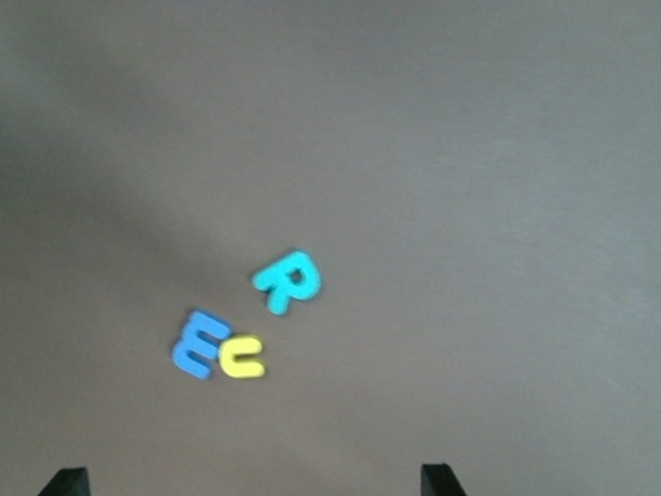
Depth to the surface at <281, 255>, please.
32.1 cm
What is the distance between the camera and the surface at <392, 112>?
31.0 cm
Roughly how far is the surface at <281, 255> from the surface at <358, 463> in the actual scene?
13.7 cm
